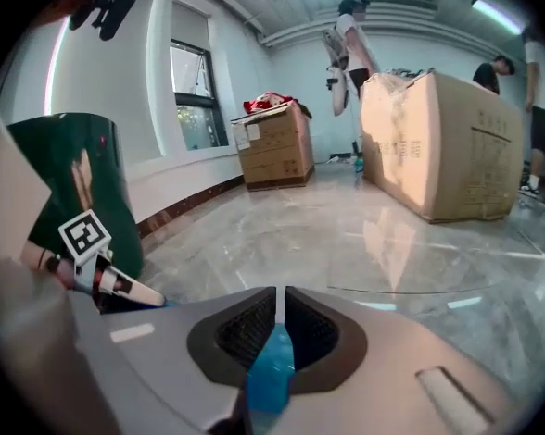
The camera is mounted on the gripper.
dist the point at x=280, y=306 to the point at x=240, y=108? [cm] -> 188.8cm.
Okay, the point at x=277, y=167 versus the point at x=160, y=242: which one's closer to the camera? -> The point at x=160, y=242.
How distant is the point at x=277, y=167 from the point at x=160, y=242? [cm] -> 79.2cm.
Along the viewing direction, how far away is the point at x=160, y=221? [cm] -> 79.9cm.
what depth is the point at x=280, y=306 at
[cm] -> 22.7cm.
